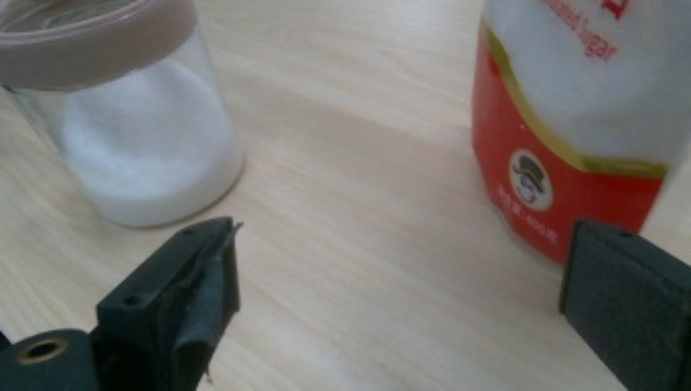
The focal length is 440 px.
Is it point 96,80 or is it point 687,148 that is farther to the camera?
point 96,80

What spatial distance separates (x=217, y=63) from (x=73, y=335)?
0.294m

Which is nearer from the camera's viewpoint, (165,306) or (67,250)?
(165,306)

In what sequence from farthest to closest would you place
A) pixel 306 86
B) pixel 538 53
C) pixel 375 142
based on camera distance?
pixel 306 86
pixel 375 142
pixel 538 53

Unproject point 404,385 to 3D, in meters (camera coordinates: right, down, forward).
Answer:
(0.020, 0.064, 0.144)

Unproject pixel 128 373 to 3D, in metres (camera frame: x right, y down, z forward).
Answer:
(-0.032, 0.026, 0.064)

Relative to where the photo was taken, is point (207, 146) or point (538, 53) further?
point (207, 146)

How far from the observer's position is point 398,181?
0.705 ft

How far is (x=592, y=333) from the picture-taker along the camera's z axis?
8.6 centimetres

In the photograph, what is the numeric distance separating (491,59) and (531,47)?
24mm

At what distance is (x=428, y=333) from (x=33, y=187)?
229 millimetres

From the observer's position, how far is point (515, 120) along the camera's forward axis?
0.144 m

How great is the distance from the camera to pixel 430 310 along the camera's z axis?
0.163 meters

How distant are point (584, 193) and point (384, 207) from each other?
0.306 feet

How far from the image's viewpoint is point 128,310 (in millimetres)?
62

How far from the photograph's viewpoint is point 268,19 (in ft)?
1.224

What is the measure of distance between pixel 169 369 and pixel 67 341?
1.4 centimetres

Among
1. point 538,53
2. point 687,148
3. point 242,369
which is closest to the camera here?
point 687,148

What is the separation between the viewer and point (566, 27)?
0.389 ft

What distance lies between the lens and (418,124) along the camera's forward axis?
246mm

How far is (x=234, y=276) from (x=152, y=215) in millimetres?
128

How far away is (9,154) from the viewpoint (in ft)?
0.900

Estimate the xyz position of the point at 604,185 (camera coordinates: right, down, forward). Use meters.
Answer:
(0.072, -0.003, 0.120)
